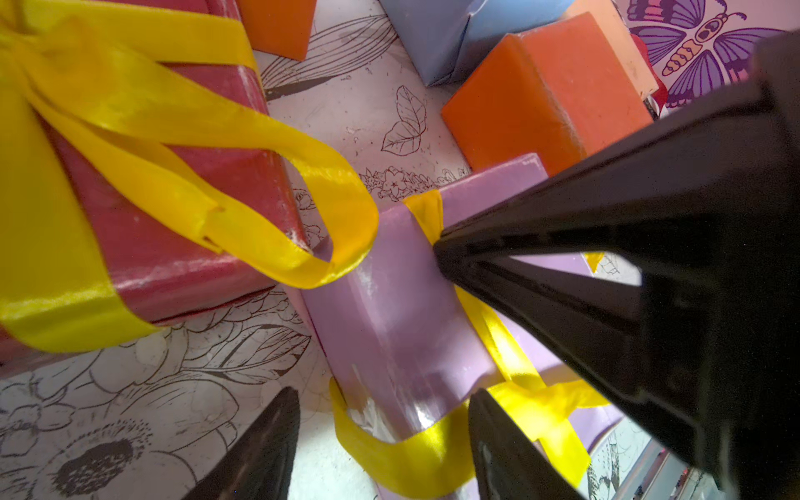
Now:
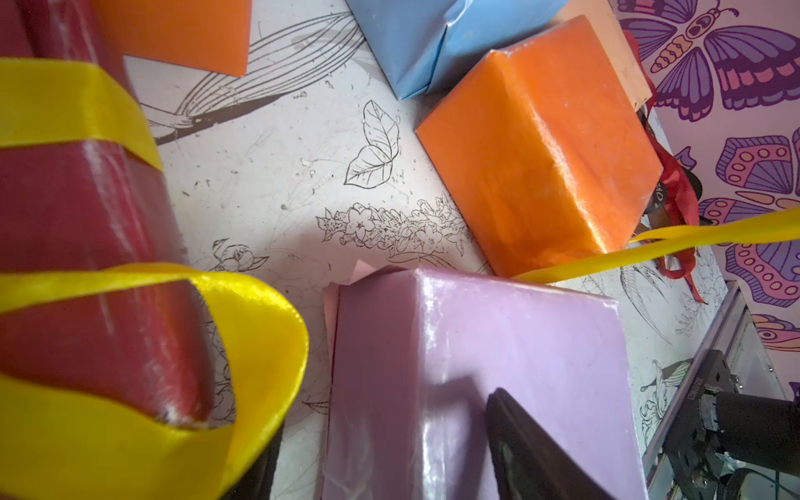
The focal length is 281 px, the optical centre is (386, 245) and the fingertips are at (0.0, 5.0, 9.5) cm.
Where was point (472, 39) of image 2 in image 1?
[490, 29]
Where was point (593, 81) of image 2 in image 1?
[597, 64]
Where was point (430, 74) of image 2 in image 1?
[453, 62]
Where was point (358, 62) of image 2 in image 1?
[392, 55]
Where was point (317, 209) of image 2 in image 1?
[360, 168]
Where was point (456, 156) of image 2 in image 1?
[476, 129]
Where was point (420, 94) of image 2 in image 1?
[444, 82]
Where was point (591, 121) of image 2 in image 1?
[596, 97]
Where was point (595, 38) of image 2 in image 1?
[599, 31]
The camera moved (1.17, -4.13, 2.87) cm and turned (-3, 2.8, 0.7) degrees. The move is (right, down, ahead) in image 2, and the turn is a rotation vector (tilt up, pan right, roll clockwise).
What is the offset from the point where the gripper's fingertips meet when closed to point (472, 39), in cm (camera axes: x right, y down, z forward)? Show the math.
In image 1: (490, 29)
Lens distortion: small, but non-square pixels can throw off triangulation
Depth by eye ≈ 17.0 cm
Right of the camera ≈ 5.2 cm
Down from the camera ≈ -11.7 cm
From the fingertips = (right, down, depth) - fingertips = (5.2, -11.7, 17.0) - (0.0, 5.0, 9.5) = (5.2, -16.7, 7.5) cm
Would the fingertips close on that exact spot? no
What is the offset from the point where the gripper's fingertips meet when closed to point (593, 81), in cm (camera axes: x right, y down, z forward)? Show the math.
In image 1: (597, 64)
Lens distortion: small, but non-square pixels can throw off triangulation
Depth by eye ≈ 19.0 cm
Right of the camera ≈ 14.1 cm
Down from the camera ≈ -10.5 cm
From the fingertips = (right, down, depth) - fingertips = (14.1, -10.5, 19.0) - (0.0, 5.0, 9.5) = (14.1, -15.5, 9.5) cm
Would the fingertips close on that exact spot? no
